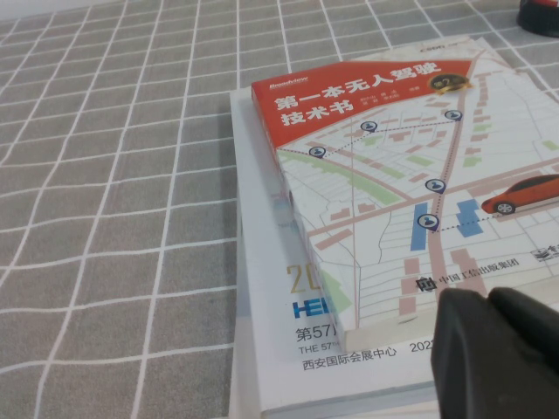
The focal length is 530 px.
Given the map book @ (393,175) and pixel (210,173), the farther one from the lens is pixel (210,173).
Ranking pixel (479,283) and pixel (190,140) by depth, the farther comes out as pixel (190,140).
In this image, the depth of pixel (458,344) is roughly 9.3 centimetres.
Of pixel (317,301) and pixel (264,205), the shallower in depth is pixel (317,301).
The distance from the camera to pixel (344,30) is 54.2 centimetres.
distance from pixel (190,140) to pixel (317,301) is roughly 21.8 centimetres
